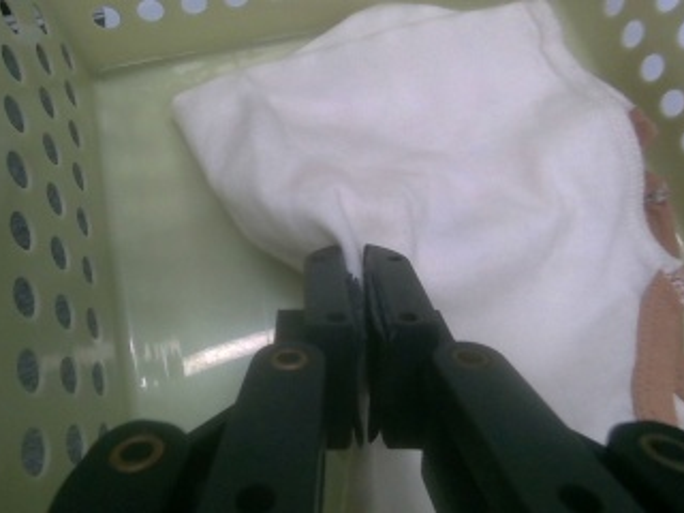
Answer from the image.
Of the spot at pixel (283, 116) and the spot at pixel (289, 366), the camera is closer to the spot at pixel (289, 366).
Depth-wise, of the spot at pixel (169, 206) and the spot at pixel (52, 71), the nearer is the spot at pixel (52, 71).
Given the spot at pixel (107, 116) and the spot at pixel (281, 238), the farther one from the lens is the spot at pixel (107, 116).
Taking depth into account, the spot at pixel (52, 71) and the spot at pixel (281, 238) are 3.4 in apart.
The z-distance from the camera to the spot at pixel (526, 154) is 5.7 in.
